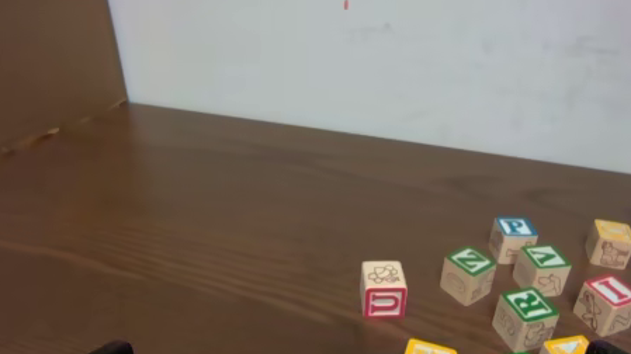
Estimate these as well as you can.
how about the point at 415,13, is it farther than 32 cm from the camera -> yes
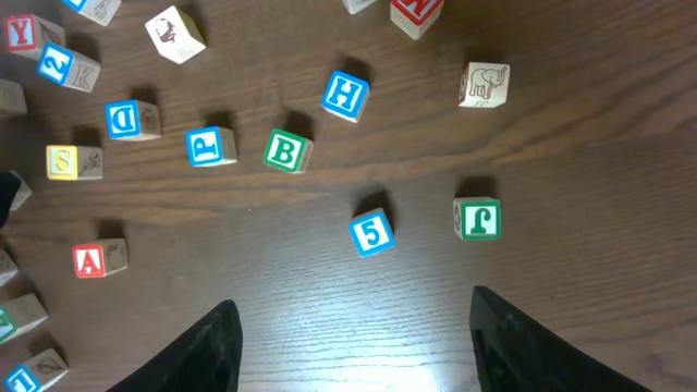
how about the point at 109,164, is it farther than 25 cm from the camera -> yes
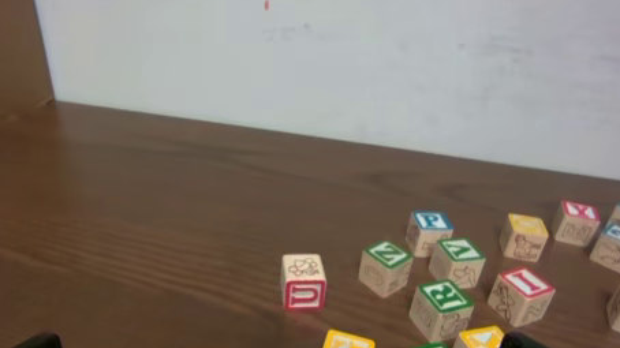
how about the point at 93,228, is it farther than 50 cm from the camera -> no
